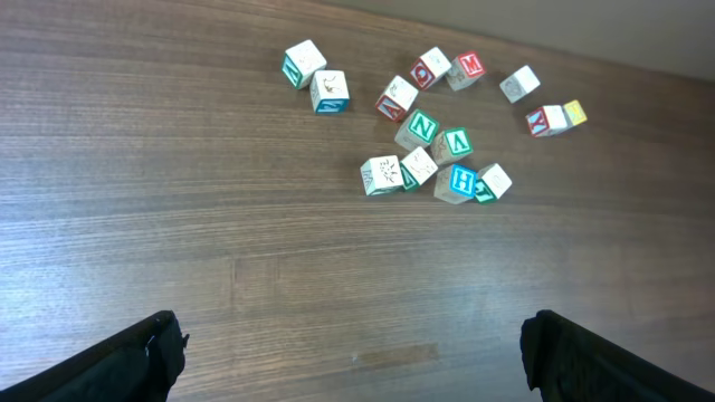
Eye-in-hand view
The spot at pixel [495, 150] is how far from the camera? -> Maybe 44.1 cm.
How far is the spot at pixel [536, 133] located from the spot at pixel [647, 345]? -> 29.9 cm
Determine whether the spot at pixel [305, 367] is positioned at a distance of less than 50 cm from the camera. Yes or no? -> yes
